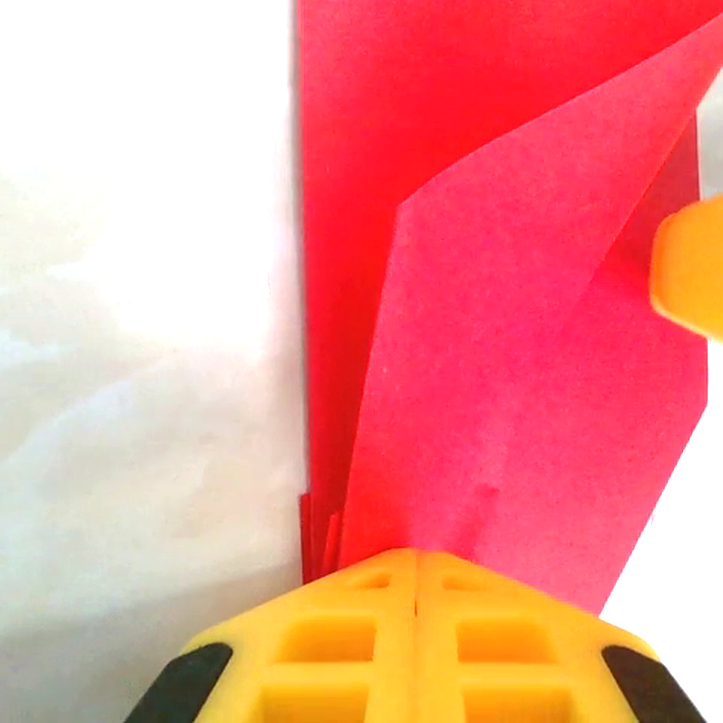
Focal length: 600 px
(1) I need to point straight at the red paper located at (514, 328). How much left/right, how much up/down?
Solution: right 0.7 inches, up 1.2 inches
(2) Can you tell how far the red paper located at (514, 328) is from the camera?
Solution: 4.2 inches
